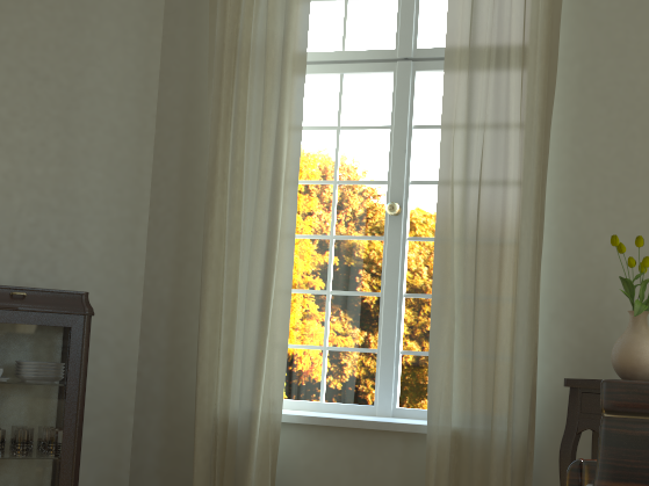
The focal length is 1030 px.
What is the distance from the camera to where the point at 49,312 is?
4.67 metres

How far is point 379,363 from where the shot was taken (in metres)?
5.20

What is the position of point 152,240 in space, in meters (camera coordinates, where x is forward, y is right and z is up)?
(5.42, -0.88, 0.01)

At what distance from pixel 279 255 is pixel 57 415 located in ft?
4.05

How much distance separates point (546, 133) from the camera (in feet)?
14.9

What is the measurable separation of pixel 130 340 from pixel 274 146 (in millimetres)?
1282

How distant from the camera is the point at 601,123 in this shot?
4639mm

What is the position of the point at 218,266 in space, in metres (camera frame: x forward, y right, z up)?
(5.07, -0.51, -0.11)

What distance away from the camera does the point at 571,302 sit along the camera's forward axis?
4.59 metres

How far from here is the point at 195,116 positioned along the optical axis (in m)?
5.42

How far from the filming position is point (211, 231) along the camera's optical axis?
5.05m

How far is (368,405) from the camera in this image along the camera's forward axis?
5.21 metres

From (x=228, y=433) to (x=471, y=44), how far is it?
216cm

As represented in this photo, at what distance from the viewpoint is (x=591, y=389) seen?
4.11 meters

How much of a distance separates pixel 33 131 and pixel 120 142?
43 cm

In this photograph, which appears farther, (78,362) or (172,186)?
(172,186)

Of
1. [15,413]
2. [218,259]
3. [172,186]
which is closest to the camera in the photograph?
[15,413]

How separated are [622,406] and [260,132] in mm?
3830

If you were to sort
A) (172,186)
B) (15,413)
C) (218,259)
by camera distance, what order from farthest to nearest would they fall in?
1. (172,186)
2. (218,259)
3. (15,413)

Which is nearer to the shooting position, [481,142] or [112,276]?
[481,142]

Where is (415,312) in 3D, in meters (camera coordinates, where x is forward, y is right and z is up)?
(5.19, 0.46, -0.35)

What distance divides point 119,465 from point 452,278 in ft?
6.56

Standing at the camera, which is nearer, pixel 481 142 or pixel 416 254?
pixel 481 142
